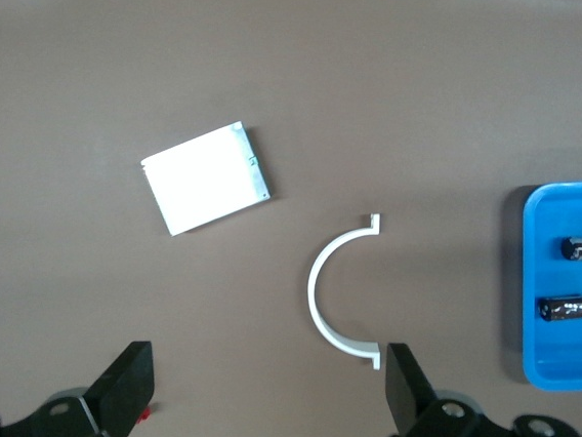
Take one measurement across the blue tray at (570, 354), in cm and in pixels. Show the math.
Actual span: about 26.1 cm
Opposite edges: (570, 183), (570, 389)
Span in pixels = 389 - 183 = 206 px
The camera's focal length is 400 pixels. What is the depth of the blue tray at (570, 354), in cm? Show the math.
Distance from the camera = focal length * actual span / span in pixels = 400 * 26.1 / 206 = 50.7 cm
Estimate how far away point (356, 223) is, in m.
0.517
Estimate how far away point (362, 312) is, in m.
0.526
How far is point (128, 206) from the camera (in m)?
0.520
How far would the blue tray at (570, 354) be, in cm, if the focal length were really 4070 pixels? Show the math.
Distance from the camera = focal length * actual span / span in pixels = 4070 * 26.1 / 206 = 515.7 cm
